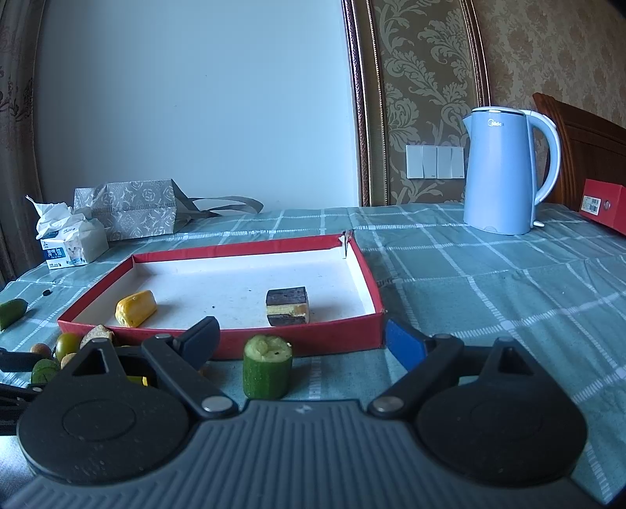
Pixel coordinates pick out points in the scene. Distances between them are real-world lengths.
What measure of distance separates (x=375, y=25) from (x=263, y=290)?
0.730 meters

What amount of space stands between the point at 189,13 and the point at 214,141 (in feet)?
1.522

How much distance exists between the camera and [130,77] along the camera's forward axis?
72.3cm

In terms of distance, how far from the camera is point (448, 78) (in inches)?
24.68

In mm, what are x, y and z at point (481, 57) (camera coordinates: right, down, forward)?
(515, -551, 586)

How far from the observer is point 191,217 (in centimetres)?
67.1

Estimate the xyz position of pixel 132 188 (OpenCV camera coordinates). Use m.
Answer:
(-0.369, -0.132, 0.548)

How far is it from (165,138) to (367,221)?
66.9 centimetres

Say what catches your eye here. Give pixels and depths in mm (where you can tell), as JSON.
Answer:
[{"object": "red box lid", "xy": [605, 205]}, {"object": "blue kettle", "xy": [505, 168], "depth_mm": 416}]

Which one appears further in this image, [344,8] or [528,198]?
[344,8]

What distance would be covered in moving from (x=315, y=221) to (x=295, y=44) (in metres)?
0.534

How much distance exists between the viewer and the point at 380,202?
745mm

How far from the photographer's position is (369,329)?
8.33 inches

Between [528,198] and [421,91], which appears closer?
[528,198]

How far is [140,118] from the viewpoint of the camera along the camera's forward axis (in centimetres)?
77.2

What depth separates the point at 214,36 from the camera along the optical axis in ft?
2.225

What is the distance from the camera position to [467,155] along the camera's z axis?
0.688m

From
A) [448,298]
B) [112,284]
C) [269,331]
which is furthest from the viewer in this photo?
[112,284]
